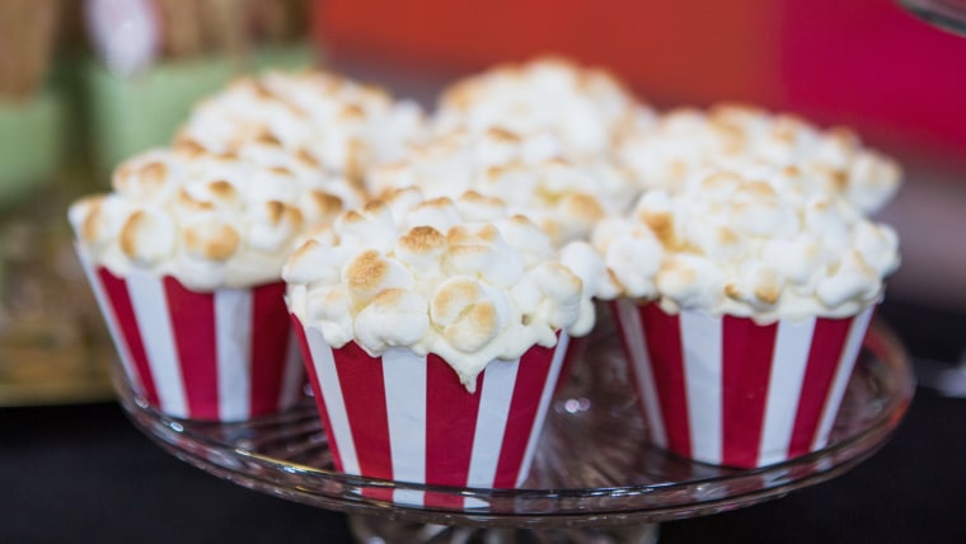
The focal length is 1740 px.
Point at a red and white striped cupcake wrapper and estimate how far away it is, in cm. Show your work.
Pixel: (430, 416)
Endpoints: (318, 403), (539, 428)
Size in pixels = √((539 - 318)² + (428 - 403)²) = 222 px
Actual size ≈ 5.5 cm
Distance from the camera = focal length × actual size / size in pixels = 1740 × 5.5 / 222 = 43.1 cm
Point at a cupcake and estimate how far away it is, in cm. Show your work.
Pixel: (432, 338)
Endpoints: (404, 191), (460, 486)
Size in pixels = √((460 - 404)² + (486 - 191)²) = 300 px
Actual size ≈ 7.3 cm
Distance from the camera = focal length × actual size / size in pixels = 1740 × 7.3 / 300 = 42.3 cm
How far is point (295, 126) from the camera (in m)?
0.54
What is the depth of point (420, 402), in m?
0.42
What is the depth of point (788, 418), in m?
0.46
